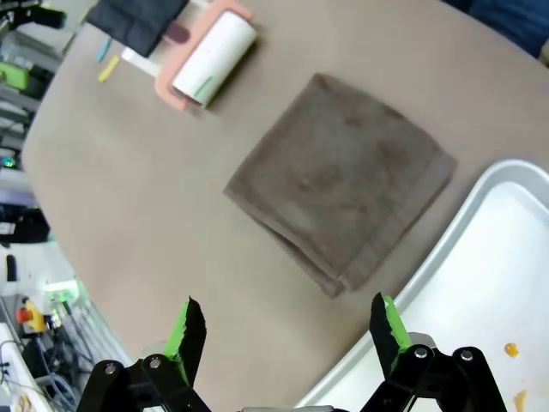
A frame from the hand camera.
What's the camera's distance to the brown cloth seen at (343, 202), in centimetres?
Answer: Approximately 28.4 centimetres.
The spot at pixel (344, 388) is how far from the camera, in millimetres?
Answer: About 270 millimetres.
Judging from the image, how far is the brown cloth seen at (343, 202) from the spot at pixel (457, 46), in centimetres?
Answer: Looks like 19.6 centimetres.
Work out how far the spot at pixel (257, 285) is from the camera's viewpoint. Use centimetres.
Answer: The camera is 33.5 centimetres from the spot at pixel (257, 285).
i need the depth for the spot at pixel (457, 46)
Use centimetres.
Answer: Somewhere near 23.2 centimetres.
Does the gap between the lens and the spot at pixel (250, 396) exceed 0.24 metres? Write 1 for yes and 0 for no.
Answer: 1
